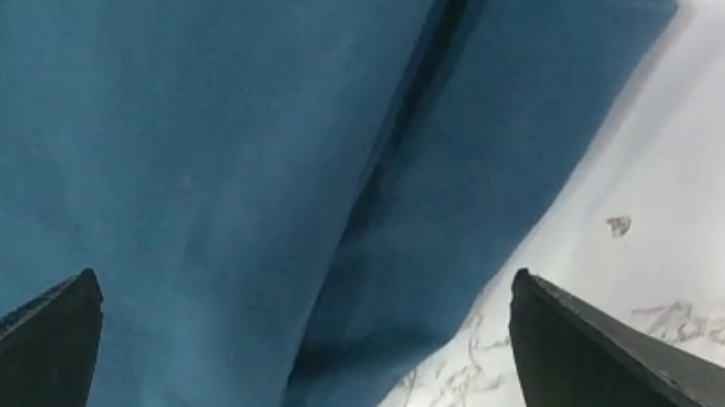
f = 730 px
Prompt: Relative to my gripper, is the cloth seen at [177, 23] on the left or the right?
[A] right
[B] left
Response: B

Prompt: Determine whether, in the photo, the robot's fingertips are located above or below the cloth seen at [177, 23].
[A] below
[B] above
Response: A

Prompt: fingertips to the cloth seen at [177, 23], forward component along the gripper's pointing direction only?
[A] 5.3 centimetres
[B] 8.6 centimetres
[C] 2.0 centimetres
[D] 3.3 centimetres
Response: A

